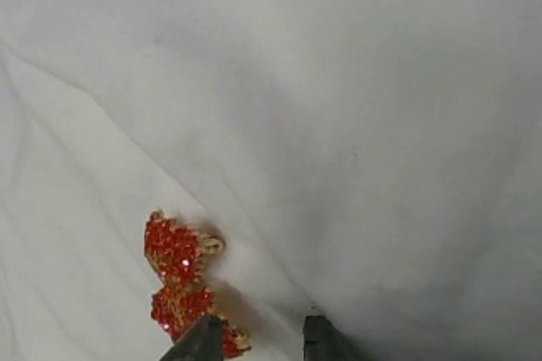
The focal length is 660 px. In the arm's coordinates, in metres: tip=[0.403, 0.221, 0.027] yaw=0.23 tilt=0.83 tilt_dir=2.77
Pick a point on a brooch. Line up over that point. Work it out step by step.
Brooch: pixel (182, 281)
Spot straight below the gripper: (276, 322)
Offset right in the picture ≈ -0.026 m
Offset up in the picture ≈ 0.004 m
Picture right, in the arm's axes = (cos(yaw), sin(yaw)) = (cos(0.23), sin(0.23)) = (0.974, 0.228)
Picture up, in the arm's axes = (-sin(yaw), cos(yaw)) = (-0.228, 0.974)
Move = offset right × picture right + offset up × picture up = -0.026 × (0.974, 0.228) + 0.004 × (-0.228, 0.974) = (-0.026, -0.002) m
Goal = tip + move = (0.403, 0.221) + (-0.026, -0.002) = (0.377, 0.219) m
Distance to move = √((-0.026)² + (-0.002)²) = 0.026 m
Lined up before moving (within 0.02 m)? 0.026 ≥ 0.02, so no
